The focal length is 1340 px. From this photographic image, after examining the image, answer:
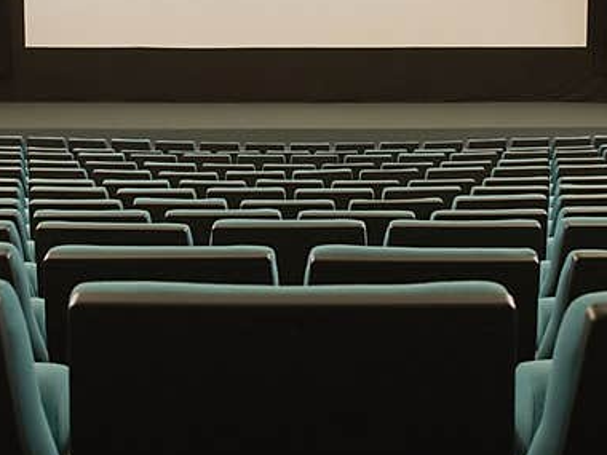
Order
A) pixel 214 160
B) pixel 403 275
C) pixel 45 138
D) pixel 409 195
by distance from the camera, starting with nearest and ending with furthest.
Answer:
pixel 403 275
pixel 409 195
pixel 214 160
pixel 45 138

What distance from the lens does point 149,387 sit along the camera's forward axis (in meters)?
1.96

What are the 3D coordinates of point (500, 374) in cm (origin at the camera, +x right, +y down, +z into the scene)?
(29, 22, 197)

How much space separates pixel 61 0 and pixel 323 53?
399 cm

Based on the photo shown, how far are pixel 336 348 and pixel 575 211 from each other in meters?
4.48

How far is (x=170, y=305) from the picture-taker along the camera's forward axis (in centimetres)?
190

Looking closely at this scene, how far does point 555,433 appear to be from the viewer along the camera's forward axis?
2.02 metres

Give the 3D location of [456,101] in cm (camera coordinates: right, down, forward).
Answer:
(233, -193, 2039)

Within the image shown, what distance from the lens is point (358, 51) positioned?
66.3 feet

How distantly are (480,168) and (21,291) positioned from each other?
7497 mm

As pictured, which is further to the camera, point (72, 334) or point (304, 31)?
point (304, 31)

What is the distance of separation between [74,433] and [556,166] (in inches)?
354

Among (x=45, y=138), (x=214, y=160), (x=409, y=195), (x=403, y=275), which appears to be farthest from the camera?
(x=45, y=138)

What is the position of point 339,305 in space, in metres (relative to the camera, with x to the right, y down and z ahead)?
(0.05, 0.11, 1.90)

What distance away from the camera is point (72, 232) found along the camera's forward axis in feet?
16.4

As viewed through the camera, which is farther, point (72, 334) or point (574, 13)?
point (574, 13)

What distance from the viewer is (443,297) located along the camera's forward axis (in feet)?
6.29

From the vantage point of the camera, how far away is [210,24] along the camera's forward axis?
19595mm

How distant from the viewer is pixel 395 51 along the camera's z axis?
66.3ft

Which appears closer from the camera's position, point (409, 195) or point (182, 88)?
point (409, 195)

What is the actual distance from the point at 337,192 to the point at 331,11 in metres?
12.3

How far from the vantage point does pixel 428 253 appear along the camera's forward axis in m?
3.27

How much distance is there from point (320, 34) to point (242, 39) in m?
1.16
